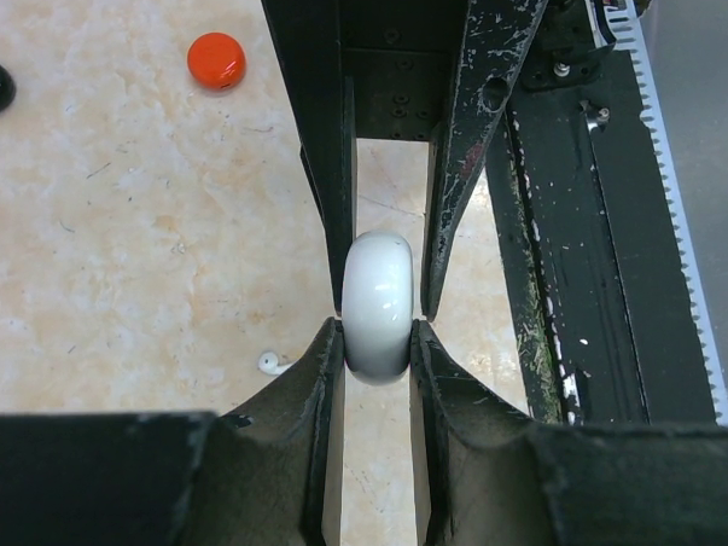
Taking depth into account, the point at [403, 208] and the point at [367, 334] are 11.0in apart.
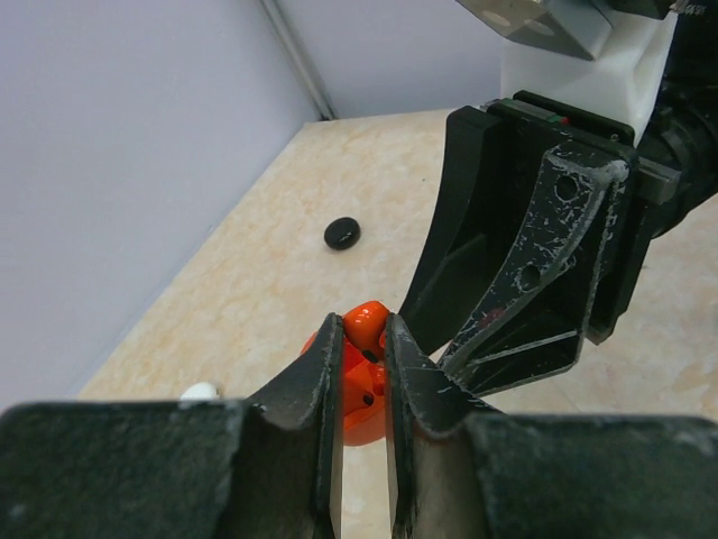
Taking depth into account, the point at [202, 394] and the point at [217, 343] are 3.4in apart.
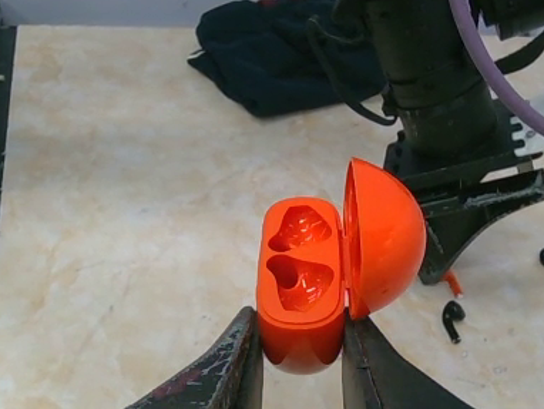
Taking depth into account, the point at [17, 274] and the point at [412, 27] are 11.4in apart.
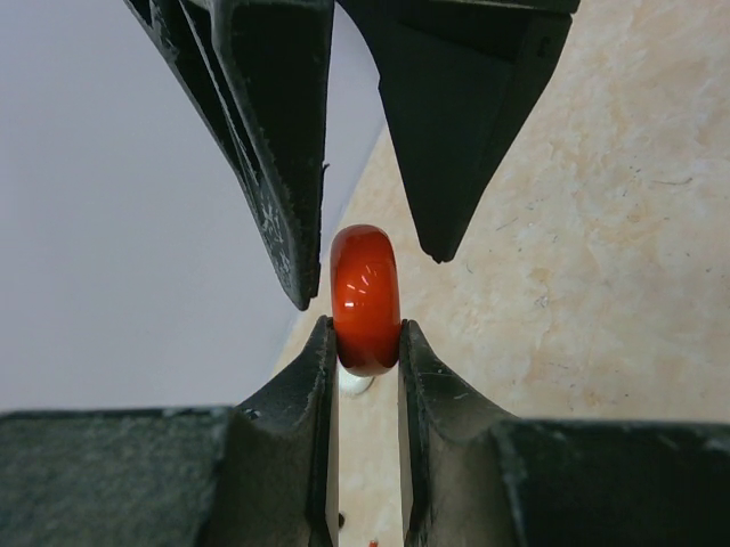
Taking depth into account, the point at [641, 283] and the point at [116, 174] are 23.6in apart.
